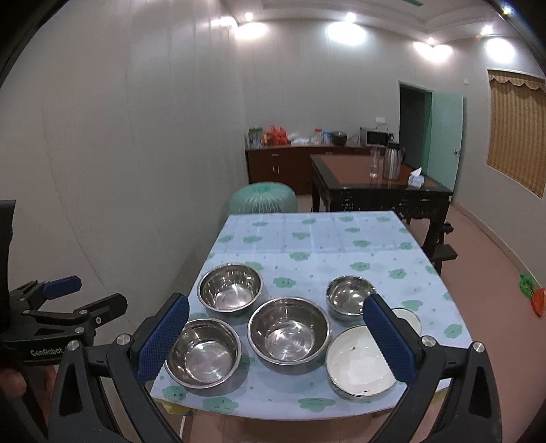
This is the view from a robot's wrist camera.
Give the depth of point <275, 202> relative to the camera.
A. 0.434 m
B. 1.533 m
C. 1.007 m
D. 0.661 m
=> B
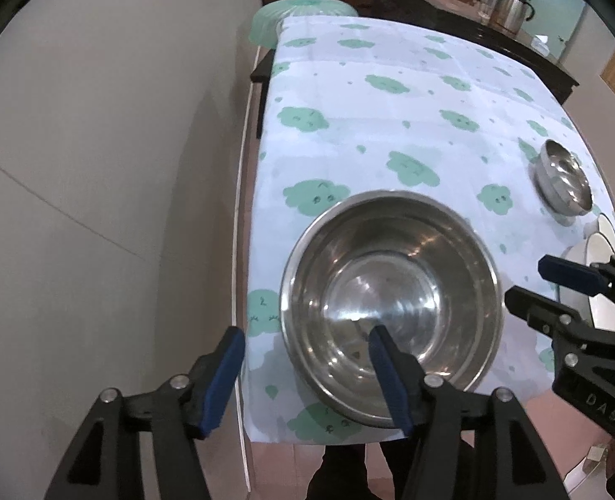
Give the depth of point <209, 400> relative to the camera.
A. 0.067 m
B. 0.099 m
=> A
